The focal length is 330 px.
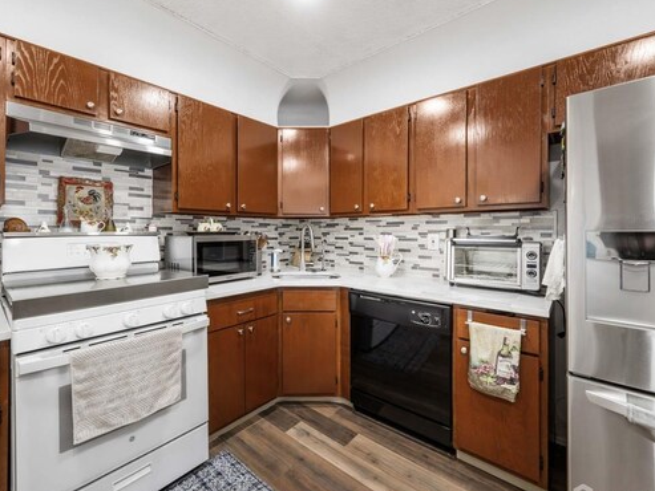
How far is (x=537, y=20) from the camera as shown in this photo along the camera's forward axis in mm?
2035

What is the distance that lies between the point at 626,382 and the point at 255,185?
7.63 ft

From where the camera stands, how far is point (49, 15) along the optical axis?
1538mm

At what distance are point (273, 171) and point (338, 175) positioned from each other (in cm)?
56

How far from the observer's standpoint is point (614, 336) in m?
1.33

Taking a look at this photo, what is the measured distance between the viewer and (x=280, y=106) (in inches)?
120

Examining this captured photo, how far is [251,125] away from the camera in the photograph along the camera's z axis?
8.44ft

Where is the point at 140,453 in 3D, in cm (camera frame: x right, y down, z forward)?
(-90, 99, 145)

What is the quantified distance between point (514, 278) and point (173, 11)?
8.97ft

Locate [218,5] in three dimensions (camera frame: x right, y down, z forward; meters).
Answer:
(-0.70, -1.51, 1.96)

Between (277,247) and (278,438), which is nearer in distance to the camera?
(278,438)

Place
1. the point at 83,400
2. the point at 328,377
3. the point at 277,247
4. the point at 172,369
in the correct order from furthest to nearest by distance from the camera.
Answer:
the point at 277,247
the point at 328,377
the point at 172,369
the point at 83,400

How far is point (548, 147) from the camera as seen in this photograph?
6.43ft

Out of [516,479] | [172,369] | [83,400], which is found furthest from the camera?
[516,479]

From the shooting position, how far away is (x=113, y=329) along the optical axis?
135cm

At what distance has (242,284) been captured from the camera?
2.23 metres

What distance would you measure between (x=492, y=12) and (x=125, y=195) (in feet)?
8.63

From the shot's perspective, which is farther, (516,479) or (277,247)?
(277,247)

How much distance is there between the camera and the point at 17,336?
1.09m

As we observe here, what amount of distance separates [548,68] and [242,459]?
2770mm

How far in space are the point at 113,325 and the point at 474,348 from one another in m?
1.81

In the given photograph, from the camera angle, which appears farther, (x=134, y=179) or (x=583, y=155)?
(x=134, y=179)

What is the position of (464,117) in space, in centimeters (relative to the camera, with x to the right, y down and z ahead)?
(86, -83, 223)
